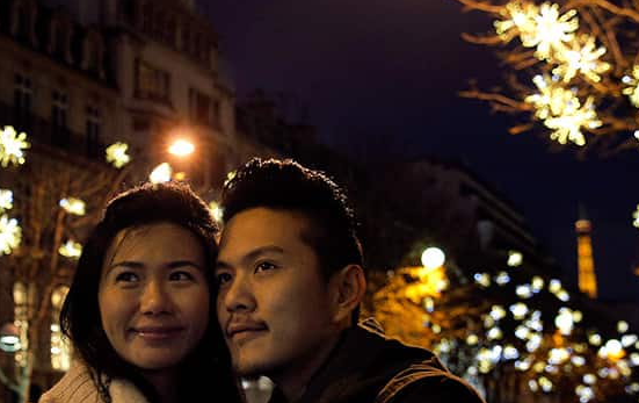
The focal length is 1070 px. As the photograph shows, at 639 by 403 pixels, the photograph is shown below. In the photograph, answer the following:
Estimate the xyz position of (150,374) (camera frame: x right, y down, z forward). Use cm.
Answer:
(-45, 46, 285)

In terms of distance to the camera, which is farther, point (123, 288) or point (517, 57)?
point (517, 57)

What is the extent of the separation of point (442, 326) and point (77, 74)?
19051mm

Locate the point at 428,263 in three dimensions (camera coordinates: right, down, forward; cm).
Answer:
(230, 130, 2305)

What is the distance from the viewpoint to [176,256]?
2875 mm

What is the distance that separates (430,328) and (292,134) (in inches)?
877

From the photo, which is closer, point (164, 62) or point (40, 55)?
point (40, 55)

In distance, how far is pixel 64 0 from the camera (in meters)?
49.1

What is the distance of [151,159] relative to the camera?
1888 inches

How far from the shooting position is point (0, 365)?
128 ft

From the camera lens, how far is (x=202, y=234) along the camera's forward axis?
2.96m

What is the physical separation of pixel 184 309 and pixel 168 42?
167ft

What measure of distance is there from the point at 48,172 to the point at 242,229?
27999mm

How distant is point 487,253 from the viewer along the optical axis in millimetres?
64017

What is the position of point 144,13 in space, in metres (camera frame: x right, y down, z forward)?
(-8.41, -9.04, 50.92)

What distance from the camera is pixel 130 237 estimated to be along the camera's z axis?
9.60 ft

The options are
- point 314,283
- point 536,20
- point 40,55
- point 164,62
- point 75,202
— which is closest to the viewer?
point 314,283

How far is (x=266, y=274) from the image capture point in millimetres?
2520

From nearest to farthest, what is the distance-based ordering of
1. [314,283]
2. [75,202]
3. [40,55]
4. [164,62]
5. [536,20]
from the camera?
[314,283]
[536,20]
[75,202]
[40,55]
[164,62]

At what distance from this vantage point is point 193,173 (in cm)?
5028

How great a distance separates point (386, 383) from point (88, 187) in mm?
29499

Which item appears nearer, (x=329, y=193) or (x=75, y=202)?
(x=329, y=193)

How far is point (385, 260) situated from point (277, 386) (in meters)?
36.9
